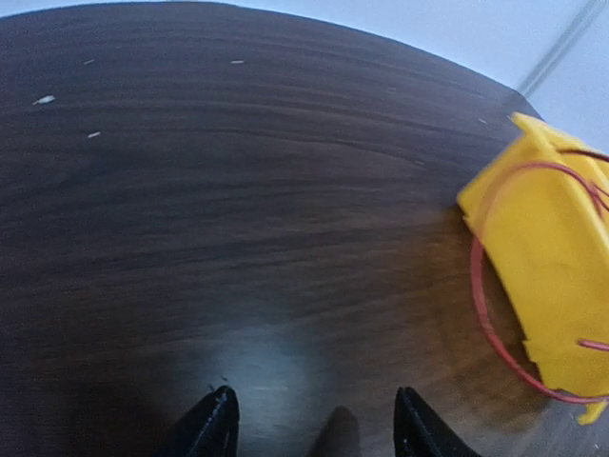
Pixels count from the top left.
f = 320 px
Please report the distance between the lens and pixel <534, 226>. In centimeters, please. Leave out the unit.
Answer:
15.4
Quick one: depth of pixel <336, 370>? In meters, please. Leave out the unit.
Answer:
0.121
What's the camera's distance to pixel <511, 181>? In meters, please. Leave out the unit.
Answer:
0.162
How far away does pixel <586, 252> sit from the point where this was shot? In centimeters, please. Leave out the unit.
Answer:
12.3
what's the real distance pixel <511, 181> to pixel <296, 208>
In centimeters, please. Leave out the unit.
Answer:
12.7
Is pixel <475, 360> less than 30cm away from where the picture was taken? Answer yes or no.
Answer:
yes
